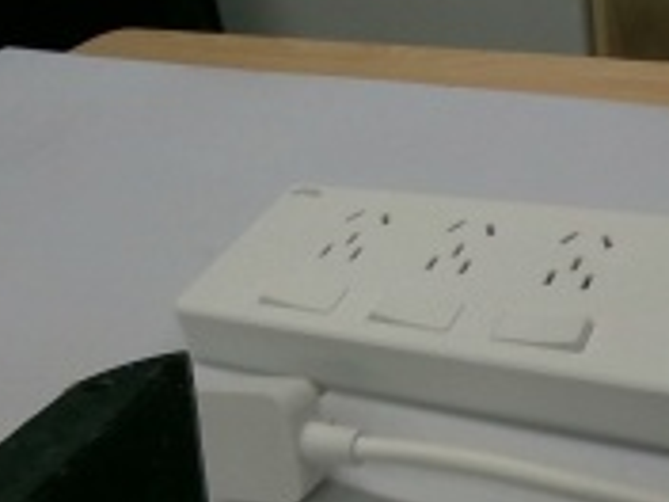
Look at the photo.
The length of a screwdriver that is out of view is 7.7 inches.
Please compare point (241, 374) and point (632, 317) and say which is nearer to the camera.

point (632, 317)

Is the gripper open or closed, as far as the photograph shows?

It cannot be determined.

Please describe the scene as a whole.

A white power strip rests on a pale surface, with a white plug and its cable in front of it. A dark object intrudes at the lower left, and a light wooden edge is visible behind the pale surface. The image is somewhat blurry and dimly lit.

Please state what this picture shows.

The picture shows a white power strip with several outlets and switches, with a white plug and cable in front of it and a dark object at the lower left.

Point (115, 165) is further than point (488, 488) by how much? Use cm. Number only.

25.5

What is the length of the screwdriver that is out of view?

The screwdriver is 7.7 inches long.

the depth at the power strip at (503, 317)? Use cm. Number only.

25.4

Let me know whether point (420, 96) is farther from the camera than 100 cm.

No

